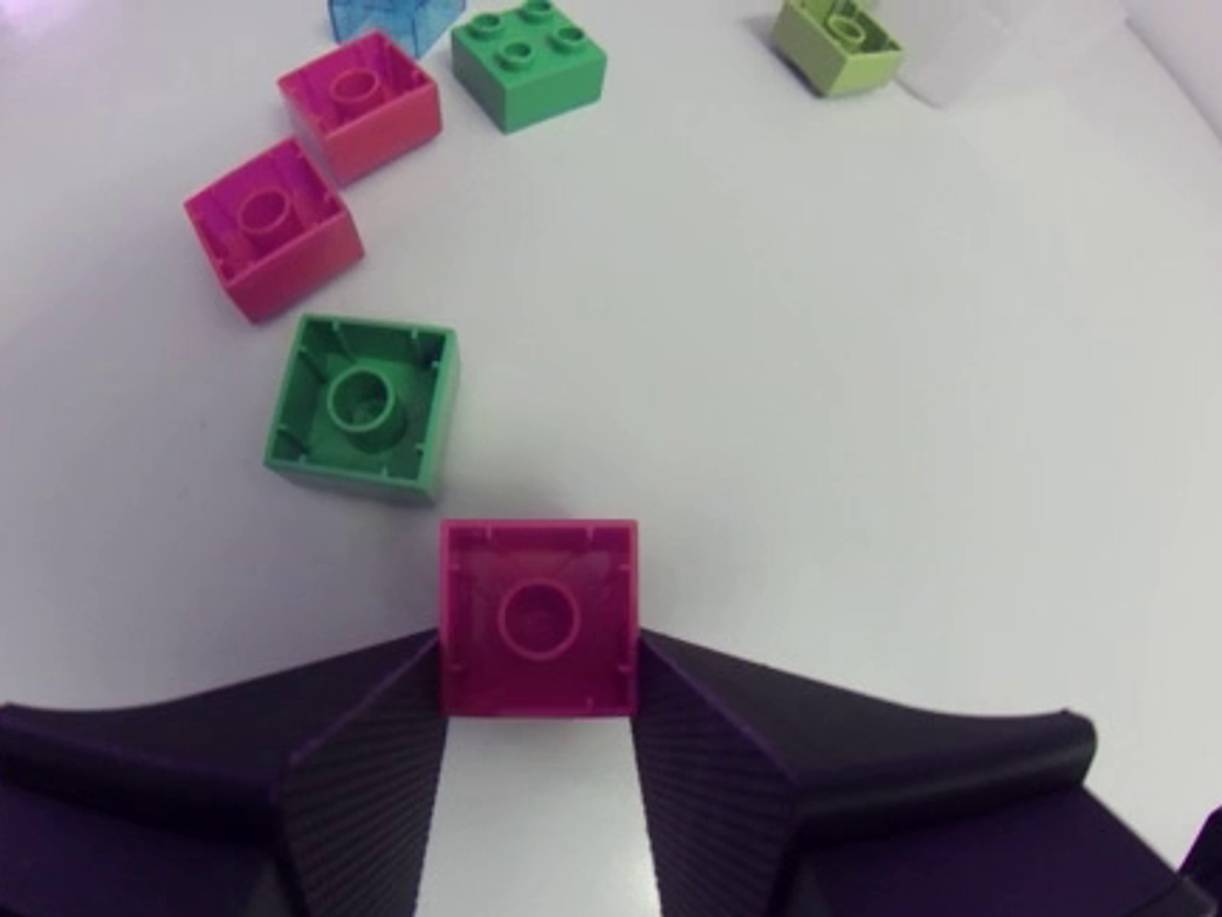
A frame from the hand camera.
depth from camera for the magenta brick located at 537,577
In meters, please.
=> 0.104
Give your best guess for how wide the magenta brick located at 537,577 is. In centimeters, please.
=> 3.1
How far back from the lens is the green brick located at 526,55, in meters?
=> 0.141
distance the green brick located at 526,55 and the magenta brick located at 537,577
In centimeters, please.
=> 13.1
